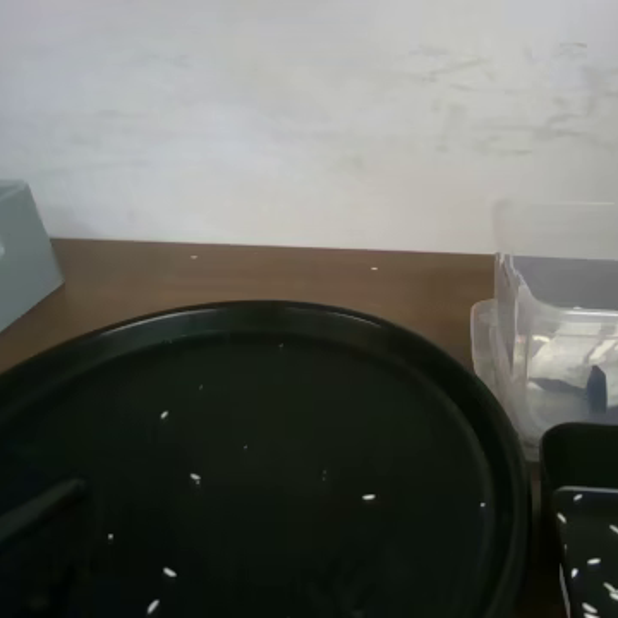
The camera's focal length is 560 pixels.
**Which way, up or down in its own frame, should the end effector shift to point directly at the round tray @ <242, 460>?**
down

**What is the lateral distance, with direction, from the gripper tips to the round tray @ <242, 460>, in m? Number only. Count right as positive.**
-0.074

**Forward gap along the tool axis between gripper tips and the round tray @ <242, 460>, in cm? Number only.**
19.7

